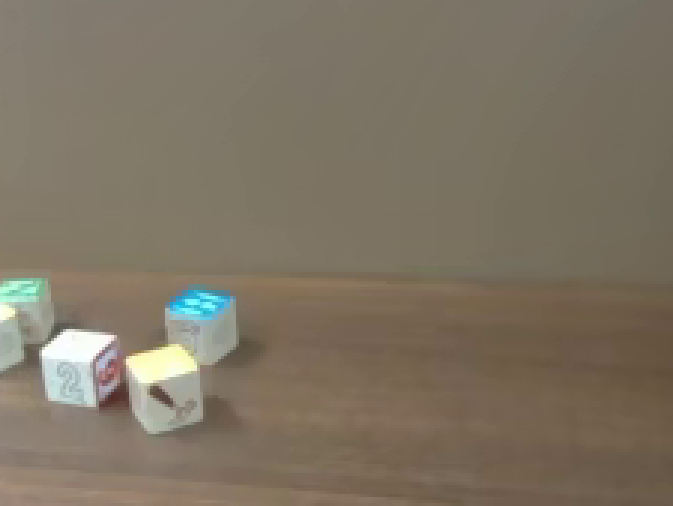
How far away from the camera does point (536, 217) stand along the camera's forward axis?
60.8 cm

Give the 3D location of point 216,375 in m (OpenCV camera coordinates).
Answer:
(-0.065, 0.067, 0.521)

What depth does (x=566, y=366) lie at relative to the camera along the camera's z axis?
1.717 ft

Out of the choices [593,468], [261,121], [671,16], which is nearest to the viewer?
[593,468]

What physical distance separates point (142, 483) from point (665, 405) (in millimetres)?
257

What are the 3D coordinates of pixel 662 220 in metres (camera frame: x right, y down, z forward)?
(0.195, -0.019, 0.598)

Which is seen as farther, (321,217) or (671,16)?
(321,217)

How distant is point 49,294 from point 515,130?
0.294 meters

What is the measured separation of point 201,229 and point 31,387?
0.172 meters

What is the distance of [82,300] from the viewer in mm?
619

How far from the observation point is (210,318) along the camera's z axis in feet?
1.722

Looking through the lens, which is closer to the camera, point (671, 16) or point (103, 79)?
point (671, 16)

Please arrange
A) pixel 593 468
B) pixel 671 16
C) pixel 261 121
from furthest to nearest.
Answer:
pixel 261 121 > pixel 671 16 > pixel 593 468

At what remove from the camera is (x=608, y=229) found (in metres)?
0.605

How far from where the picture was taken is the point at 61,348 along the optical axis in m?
0.493

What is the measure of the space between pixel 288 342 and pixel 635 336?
0.195 m

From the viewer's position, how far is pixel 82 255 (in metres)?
0.661

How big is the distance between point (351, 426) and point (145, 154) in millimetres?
250

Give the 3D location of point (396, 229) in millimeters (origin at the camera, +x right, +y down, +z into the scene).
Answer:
(37, -14, 623)

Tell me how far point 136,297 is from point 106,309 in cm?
2.5

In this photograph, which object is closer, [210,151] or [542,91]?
[542,91]

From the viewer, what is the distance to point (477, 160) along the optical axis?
0.599 metres

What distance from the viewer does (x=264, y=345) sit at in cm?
55.3
